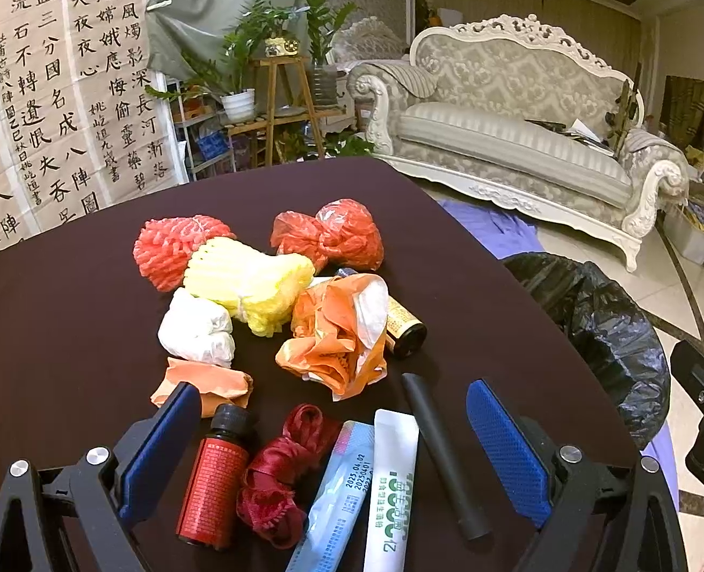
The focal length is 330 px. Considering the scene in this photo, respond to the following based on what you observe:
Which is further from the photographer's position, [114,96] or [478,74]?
[478,74]

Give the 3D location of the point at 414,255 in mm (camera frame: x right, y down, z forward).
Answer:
(50, -24, 259)

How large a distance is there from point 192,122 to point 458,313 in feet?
4.90

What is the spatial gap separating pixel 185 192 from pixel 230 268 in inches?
10.43

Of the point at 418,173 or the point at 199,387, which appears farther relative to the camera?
the point at 418,173

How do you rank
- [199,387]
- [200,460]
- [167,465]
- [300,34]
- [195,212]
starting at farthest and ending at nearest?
[300,34] → [195,212] → [199,387] → [200,460] → [167,465]

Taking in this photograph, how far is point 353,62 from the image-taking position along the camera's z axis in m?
2.42

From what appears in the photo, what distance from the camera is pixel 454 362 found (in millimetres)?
180

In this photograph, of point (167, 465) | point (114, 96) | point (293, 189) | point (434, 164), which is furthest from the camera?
point (434, 164)

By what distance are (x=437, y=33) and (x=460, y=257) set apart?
2.28 m

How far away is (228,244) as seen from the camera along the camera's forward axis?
0.599 feet

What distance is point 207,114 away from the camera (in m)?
1.29

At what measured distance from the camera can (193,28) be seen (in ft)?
2.89

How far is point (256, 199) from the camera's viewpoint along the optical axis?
0.34m

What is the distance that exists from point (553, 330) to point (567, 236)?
1.61m

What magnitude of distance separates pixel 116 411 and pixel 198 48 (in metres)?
1.37

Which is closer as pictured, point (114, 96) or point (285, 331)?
point (285, 331)

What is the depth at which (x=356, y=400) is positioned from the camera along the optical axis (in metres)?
0.16

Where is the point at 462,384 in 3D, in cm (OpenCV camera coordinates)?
(6.1, 5.4, 16.9)

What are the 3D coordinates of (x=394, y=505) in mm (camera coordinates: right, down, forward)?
(18, 87, 110)

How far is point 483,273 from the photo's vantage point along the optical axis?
0.24 m

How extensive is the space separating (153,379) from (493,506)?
19.5 centimetres

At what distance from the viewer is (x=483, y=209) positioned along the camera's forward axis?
157.7 cm
